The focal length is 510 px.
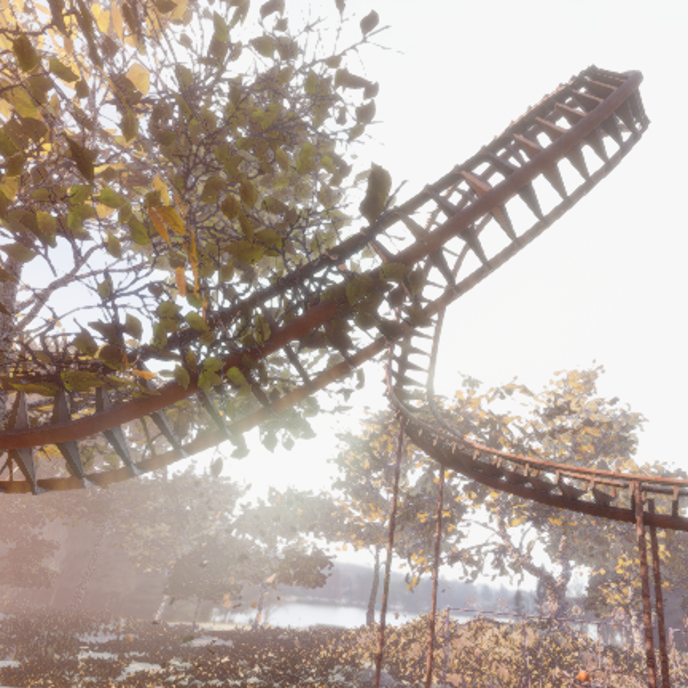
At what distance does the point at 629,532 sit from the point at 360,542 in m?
34.7

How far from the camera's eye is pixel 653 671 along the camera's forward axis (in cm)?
957

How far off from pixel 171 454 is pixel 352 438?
213 ft

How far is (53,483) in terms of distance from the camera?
1073 cm

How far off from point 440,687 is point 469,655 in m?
7.25

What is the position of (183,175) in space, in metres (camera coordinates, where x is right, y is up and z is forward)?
(-2.93, 3.10, 10.48)

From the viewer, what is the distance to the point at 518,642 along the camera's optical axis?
141 feet

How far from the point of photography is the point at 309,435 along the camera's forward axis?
1855 centimetres

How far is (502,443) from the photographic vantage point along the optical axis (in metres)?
44.0

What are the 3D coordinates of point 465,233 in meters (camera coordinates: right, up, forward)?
(2.62, 2.28, 10.78)

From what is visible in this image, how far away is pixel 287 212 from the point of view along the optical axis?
1192cm

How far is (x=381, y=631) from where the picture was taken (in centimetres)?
1524

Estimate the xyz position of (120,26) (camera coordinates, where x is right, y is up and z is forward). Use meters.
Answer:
(-4.04, 5.81, 10.73)

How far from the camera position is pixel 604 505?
12.6 metres

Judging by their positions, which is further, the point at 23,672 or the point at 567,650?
the point at 567,650

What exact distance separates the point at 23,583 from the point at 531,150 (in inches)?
2626

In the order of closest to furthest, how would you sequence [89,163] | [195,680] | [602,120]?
[89,163] → [602,120] → [195,680]

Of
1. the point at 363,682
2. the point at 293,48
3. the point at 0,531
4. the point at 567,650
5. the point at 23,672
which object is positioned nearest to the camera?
the point at 293,48

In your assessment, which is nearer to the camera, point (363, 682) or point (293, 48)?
point (293, 48)

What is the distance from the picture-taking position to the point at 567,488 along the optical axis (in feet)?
43.3

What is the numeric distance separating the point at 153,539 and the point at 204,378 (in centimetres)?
6844

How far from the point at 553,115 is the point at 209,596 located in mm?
51244

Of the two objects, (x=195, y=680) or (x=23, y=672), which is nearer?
(x=23, y=672)
